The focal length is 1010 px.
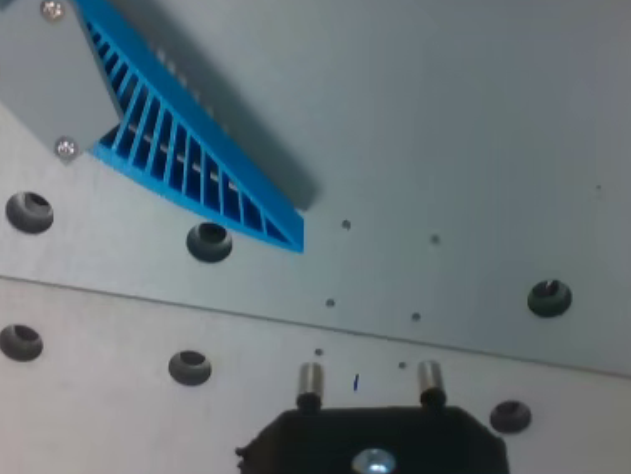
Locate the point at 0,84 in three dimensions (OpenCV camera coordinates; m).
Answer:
(-0.103, -0.050, 0.338)

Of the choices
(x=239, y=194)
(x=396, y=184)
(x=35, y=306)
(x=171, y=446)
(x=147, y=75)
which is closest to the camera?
(x=147, y=75)

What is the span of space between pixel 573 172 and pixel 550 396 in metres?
0.11

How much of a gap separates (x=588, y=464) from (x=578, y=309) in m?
0.08

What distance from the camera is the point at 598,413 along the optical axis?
0.44 m

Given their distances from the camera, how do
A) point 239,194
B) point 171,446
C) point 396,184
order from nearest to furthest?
point 239,194 < point 396,184 < point 171,446

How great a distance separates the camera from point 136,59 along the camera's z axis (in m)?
0.35

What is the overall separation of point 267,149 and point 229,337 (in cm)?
8.8

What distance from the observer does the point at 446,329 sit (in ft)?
1.39

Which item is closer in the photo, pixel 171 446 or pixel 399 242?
pixel 399 242

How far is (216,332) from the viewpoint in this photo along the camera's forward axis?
1.400 feet

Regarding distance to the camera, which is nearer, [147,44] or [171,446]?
[147,44]

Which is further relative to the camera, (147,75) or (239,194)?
(239,194)

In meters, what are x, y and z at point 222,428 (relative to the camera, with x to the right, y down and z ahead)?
(-0.041, 0.084, 0.449)

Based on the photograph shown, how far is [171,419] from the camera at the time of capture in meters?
0.45

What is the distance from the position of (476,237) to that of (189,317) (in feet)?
0.41

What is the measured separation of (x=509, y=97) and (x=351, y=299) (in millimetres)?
106

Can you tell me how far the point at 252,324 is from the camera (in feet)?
1.39

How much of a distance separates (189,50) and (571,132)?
14.7cm

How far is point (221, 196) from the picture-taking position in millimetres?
369

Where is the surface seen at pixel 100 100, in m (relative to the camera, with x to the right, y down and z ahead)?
(-0.071, -0.045, 0.340)

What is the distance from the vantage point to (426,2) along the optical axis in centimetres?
36.2

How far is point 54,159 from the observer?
0.39 meters
